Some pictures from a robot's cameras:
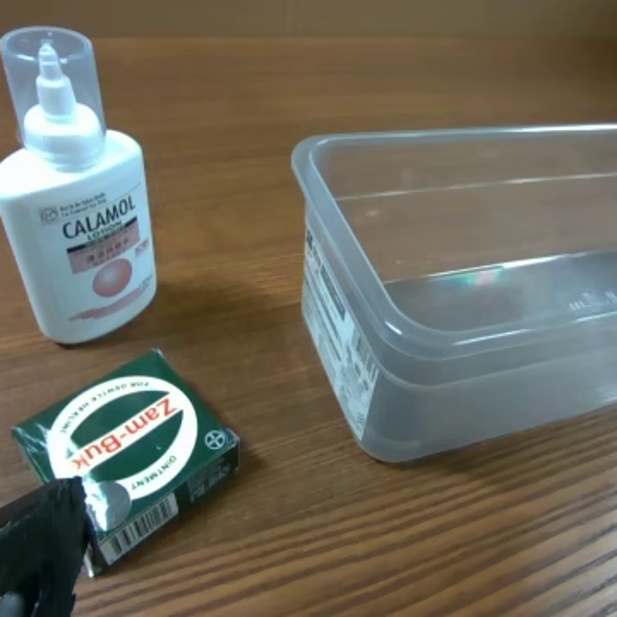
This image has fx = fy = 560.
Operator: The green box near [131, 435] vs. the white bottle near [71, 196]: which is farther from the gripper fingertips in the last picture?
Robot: The white bottle.
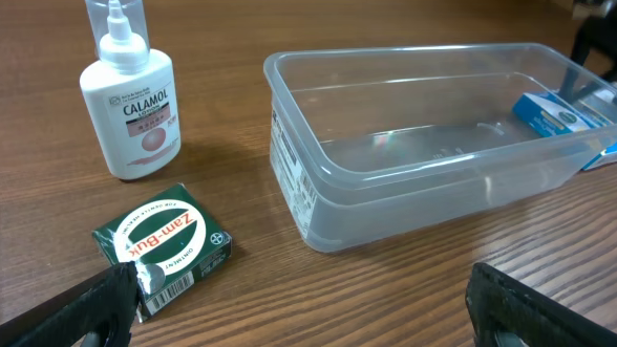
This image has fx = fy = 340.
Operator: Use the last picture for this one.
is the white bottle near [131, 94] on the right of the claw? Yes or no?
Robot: No.
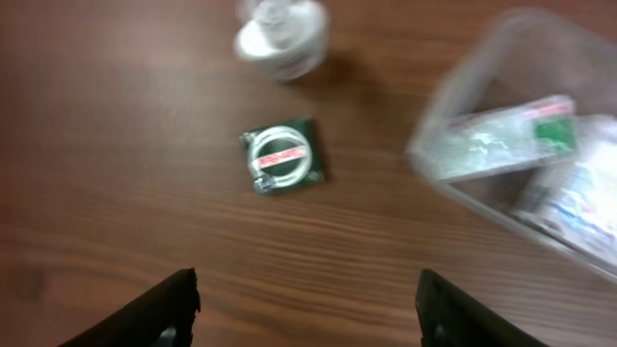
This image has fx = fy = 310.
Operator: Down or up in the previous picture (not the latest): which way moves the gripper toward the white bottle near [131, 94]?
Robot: Up.
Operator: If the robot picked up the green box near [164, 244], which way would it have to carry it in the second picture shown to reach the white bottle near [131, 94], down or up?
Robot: Up.
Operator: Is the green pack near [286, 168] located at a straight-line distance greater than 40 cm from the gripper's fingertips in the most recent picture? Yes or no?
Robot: No.
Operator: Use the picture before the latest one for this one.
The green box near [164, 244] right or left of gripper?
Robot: Left.
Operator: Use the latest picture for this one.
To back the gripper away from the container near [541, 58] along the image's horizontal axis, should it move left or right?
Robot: Left.
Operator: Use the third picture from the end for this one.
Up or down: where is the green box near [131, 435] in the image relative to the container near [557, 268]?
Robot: Down.
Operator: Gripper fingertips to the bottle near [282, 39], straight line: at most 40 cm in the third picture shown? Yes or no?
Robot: Yes.
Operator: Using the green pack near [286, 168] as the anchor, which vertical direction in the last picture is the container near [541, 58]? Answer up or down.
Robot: Up.
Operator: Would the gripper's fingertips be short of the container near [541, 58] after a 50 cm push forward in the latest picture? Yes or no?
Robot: No.
